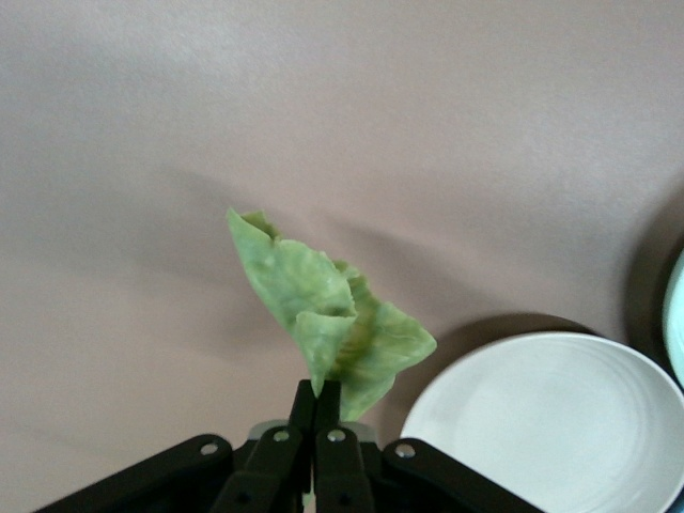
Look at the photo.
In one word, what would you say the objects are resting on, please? Table
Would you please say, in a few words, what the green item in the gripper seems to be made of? Thin, leafy material like lettuce
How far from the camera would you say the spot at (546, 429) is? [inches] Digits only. 11.7
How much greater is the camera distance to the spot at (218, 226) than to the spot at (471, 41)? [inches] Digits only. 1.7
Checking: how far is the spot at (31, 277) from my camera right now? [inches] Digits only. 11.7
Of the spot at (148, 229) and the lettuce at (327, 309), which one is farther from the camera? spot at (148, 229)
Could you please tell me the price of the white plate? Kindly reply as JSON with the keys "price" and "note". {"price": null, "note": "The price can't be told from the photo."}
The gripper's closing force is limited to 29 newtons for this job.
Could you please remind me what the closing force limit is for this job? The closing force limit is 29 newtons.
